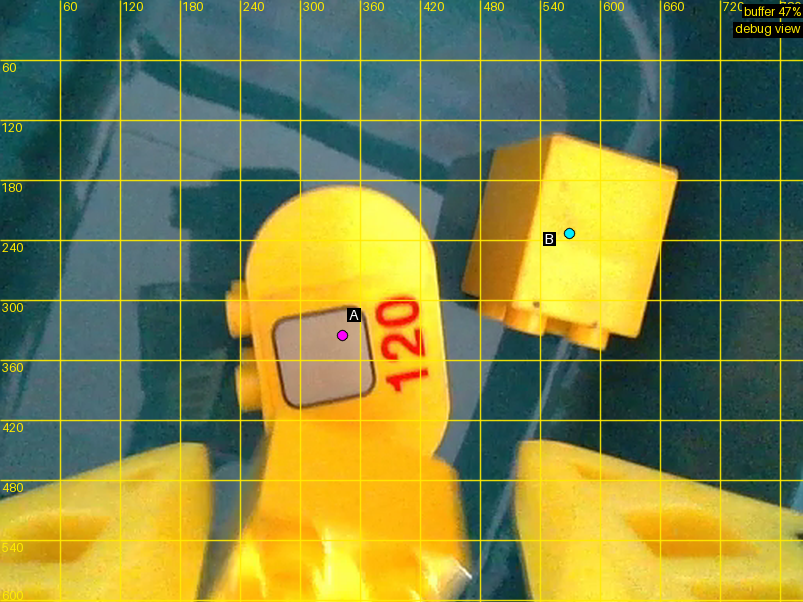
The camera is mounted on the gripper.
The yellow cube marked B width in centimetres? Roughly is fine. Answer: 4 centimetres
